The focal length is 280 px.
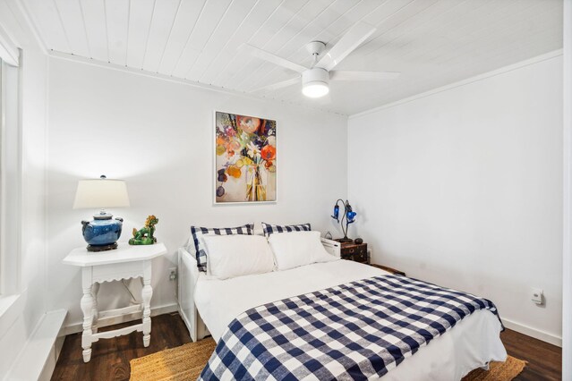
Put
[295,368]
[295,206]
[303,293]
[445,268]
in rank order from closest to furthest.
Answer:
[295,368], [303,293], [445,268], [295,206]

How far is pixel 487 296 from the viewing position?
2.72 m

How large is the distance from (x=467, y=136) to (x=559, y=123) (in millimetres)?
676

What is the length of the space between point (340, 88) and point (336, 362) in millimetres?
2670

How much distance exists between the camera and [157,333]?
2.50 meters

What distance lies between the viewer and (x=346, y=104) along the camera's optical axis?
3.64m

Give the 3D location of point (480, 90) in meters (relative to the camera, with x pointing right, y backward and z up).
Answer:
(1.89, -2.74, 0.97)

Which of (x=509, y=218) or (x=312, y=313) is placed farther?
(x=509, y=218)

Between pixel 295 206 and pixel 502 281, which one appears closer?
pixel 502 281

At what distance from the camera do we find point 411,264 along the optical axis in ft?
11.0

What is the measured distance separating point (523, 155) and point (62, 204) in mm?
4010

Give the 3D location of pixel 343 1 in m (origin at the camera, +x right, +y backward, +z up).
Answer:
(0.35, -1.71, 1.15)

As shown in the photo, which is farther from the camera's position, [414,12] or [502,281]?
[502,281]

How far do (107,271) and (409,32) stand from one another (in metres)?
2.85

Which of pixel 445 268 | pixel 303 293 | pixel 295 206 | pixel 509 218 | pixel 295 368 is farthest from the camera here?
pixel 295 206

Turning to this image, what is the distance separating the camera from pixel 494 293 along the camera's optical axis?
8.77 feet

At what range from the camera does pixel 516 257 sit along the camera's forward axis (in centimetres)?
252

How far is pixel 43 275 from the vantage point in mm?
2294

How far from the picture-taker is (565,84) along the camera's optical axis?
0.89 metres

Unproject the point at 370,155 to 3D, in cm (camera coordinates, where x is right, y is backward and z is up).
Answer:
(116, -387, 49)

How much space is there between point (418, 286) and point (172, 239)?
2297mm

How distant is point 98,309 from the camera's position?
2558mm

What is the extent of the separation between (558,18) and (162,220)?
3.49 metres
